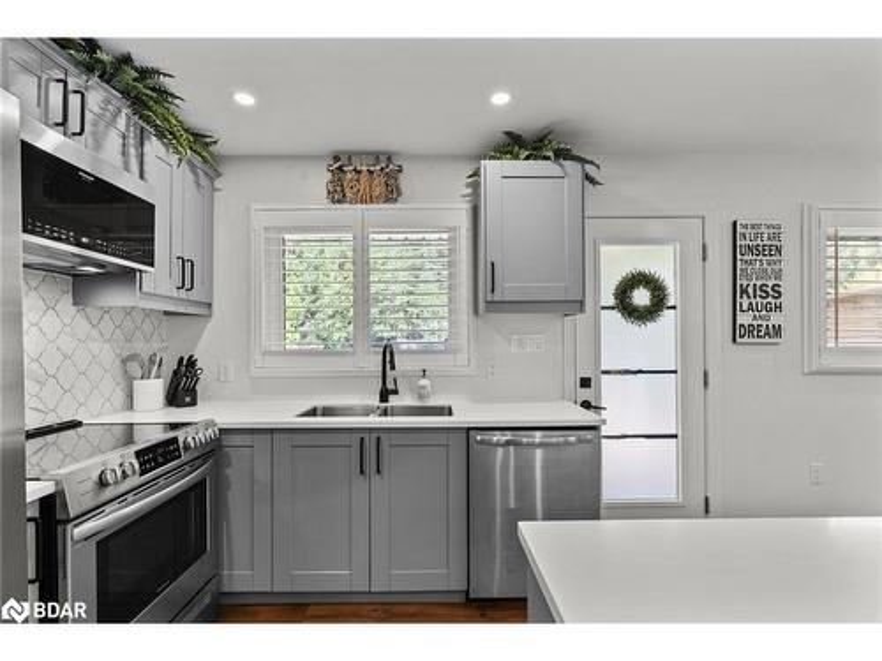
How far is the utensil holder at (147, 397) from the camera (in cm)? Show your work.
Opposite edges: (131, 395), (164, 395)
True size ≈ 16.2 cm
Size in pixels = 164 − 131 = 33 px
Focal length ≈ 540 px
Depth = focal length × true size ÷ size in pixels = 540 × 16.2 ÷ 33 = 265.1 cm
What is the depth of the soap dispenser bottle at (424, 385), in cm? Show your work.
Opposite edges: (424, 368), (423, 402)
True size ≈ 18.4 cm
Size in pixels = √((424 − 423)² + (402 − 368)²) = 34 px
Depth = focal length × true size ÷ size in pixels = 540 × 18.4 ÷ 34 = 292.2 cm
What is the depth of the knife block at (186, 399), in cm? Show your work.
Opposite edges: (173, 397), (198, 397)
True size ≈ 12.7 cm
Size in pixels = 198 − 173 = 25 px
Depth = focal length × true size ÷ size in pixels = 540 × 12.7 ÷ 25 = 274.3 cm
